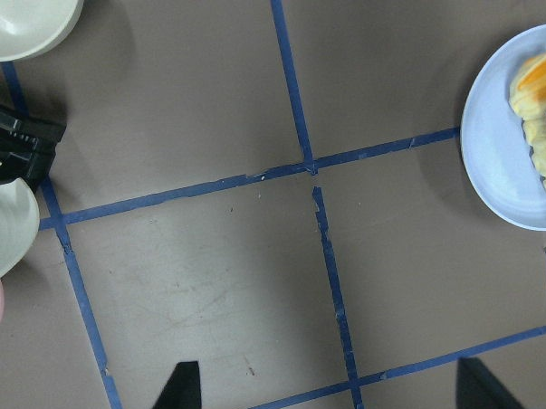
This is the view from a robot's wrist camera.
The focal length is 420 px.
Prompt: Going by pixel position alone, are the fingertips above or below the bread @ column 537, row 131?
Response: below

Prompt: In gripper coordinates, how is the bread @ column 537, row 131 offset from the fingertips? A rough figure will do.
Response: right by 0.23 meters, up by 0.11 meters and forward by 0.27 meters

